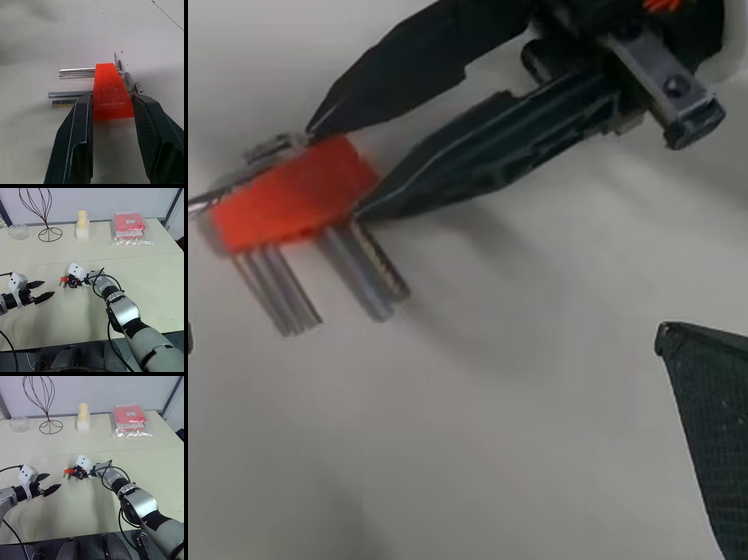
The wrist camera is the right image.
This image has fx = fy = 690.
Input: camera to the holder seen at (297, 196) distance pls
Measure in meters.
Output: Roughly 0.200 m.
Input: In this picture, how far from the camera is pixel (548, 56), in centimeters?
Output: Maybe 19.3 cm.
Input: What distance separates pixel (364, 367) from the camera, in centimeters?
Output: Around 17.8 cm.
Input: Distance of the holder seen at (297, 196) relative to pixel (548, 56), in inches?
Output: About 3.2 in.
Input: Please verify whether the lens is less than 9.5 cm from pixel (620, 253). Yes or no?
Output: no
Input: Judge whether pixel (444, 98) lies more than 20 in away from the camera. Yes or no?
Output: no
